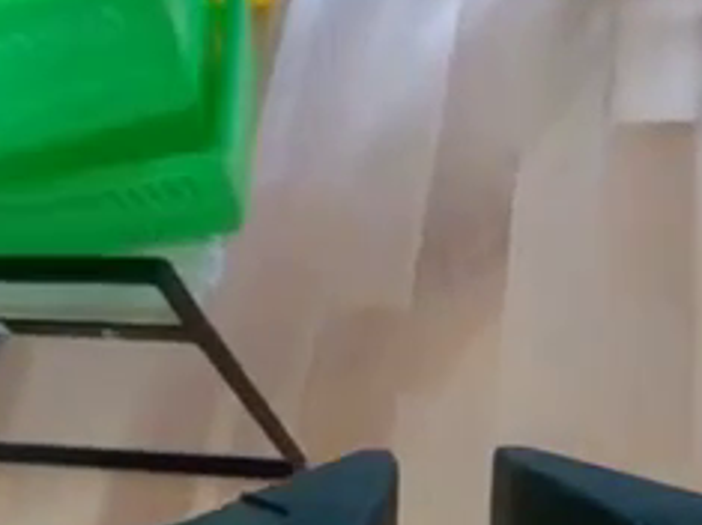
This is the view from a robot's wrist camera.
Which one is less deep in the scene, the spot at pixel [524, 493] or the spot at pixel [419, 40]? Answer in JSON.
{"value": "spot at pixel [524, 493]"}

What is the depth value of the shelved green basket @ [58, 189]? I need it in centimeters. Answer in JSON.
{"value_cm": 33.7}

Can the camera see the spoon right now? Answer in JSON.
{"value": false}

